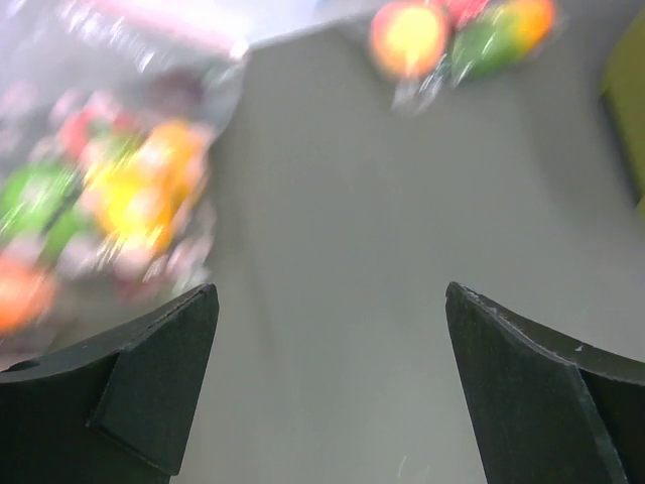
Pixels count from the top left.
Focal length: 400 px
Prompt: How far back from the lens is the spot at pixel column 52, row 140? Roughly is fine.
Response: Around 318mm

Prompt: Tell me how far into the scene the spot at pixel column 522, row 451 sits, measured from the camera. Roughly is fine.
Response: Around 90mm

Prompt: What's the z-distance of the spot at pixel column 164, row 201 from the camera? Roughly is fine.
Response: Around 317mm

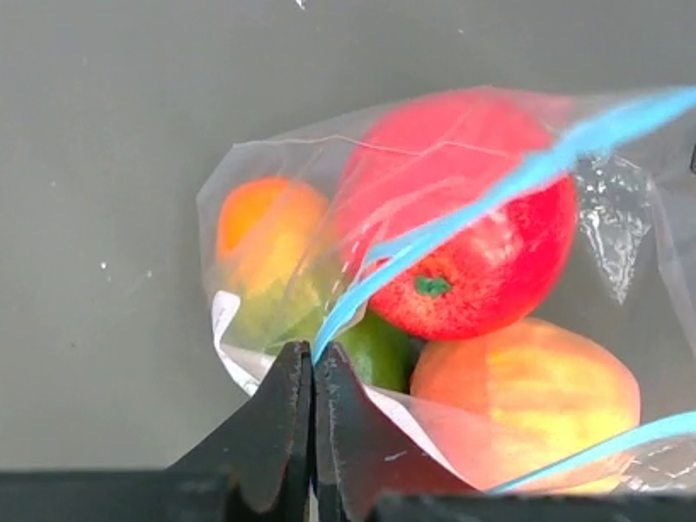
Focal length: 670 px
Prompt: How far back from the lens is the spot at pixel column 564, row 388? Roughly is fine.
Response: Around 213mm

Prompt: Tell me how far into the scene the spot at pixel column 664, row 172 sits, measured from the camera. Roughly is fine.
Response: Around 318mm

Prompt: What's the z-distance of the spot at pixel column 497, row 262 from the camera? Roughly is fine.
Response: Around 198mm

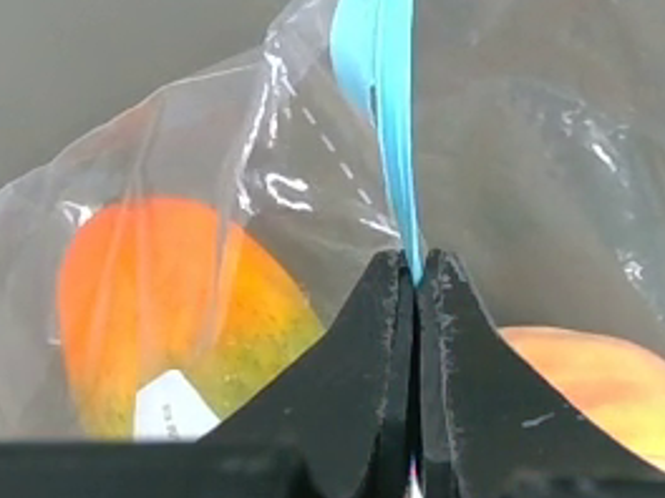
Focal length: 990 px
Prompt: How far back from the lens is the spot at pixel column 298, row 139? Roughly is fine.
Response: Around 286mm

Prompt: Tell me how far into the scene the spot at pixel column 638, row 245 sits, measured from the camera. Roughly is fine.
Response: Around 293mm

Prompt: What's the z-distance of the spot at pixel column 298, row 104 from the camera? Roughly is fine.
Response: Around 286mm

